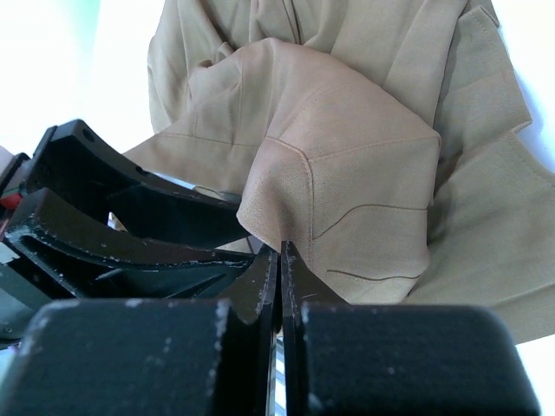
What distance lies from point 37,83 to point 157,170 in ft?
1.788

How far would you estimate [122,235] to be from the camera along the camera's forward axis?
0.143 meters

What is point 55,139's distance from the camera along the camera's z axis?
0.164 m

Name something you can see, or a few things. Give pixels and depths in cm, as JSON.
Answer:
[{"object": "skirt", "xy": [347, 156], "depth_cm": 16.7}]

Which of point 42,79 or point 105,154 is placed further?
point 42,79

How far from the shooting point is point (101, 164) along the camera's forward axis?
17.5 cm

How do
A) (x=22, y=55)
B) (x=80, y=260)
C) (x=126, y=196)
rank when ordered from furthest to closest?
(x=22, y=55) → (x=126, y=196) → (x=80, y=260)

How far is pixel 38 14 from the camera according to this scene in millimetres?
581

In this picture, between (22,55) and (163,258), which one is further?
(22,55)

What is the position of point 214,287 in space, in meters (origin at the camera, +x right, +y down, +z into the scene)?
(-0.033, 0.036, 0.171)

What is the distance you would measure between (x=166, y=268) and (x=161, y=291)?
1.8cm

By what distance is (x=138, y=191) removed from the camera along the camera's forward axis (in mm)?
187

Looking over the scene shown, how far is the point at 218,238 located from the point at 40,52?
0.623 meters

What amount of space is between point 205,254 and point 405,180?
11.0 cm

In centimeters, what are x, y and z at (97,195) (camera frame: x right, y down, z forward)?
(-9.9, -1.1, 18.3)

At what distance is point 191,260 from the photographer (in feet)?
0.516

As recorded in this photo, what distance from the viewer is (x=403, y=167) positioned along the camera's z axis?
0.585ft

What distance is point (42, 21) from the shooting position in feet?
1.918
